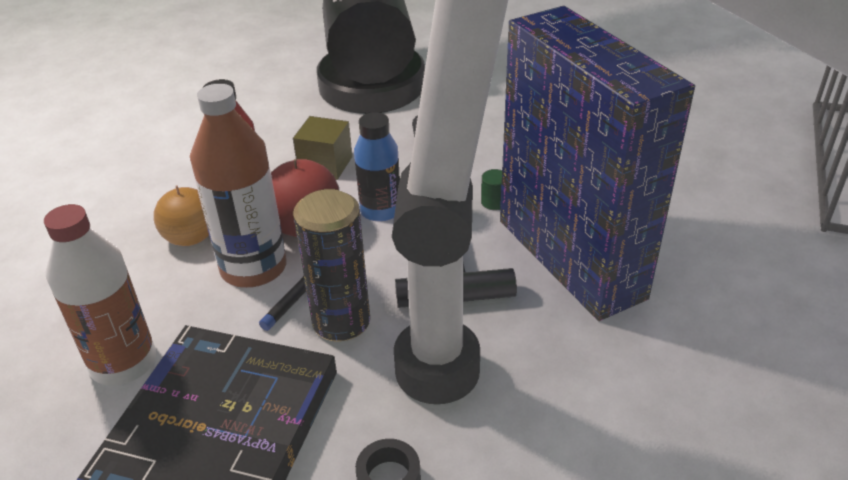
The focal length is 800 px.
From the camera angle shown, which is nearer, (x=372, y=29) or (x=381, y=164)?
(x=381, y=164)

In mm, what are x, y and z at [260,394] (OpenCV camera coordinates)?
(-130, 123, 636)

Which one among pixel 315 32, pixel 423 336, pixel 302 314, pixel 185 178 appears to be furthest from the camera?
pixel 315 32

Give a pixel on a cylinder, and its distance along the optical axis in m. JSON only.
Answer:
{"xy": [491, 189], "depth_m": 0.827}

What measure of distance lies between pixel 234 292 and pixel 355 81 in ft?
1.166

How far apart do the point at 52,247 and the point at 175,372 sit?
13.9 cm

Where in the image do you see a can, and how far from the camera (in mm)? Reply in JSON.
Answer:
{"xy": [333, 263], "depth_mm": 643}

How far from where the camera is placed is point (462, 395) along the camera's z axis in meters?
0.648

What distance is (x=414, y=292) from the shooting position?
59.6cm

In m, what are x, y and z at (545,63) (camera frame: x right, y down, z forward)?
(0.100, -0.145, 0.657)

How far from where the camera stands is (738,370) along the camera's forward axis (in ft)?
2.198

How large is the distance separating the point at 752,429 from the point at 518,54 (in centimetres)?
36.1

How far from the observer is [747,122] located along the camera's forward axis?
0.964 m

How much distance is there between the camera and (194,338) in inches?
26.95

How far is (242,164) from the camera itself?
681 millimetres

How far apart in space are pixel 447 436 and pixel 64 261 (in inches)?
12.64

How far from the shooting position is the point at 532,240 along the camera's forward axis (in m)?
0.778

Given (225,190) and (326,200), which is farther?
(225,190)

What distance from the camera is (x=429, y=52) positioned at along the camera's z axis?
1.571 feet
